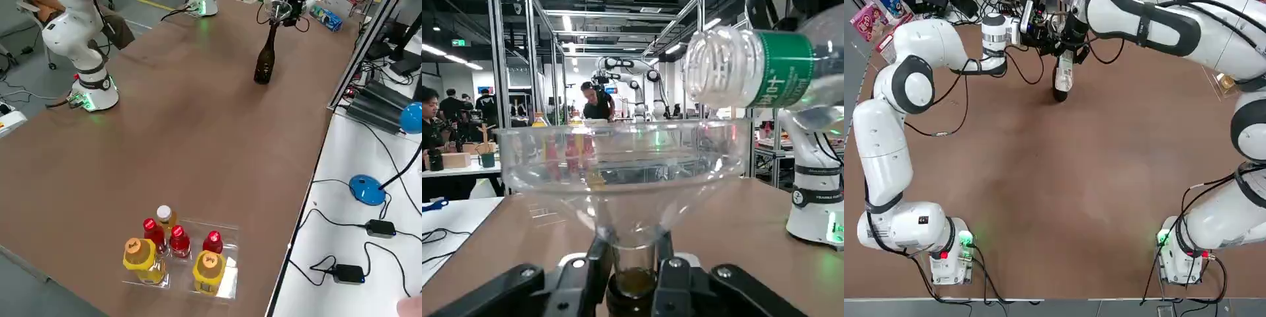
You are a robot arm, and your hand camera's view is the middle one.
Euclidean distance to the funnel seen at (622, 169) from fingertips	6.9 centimeters.
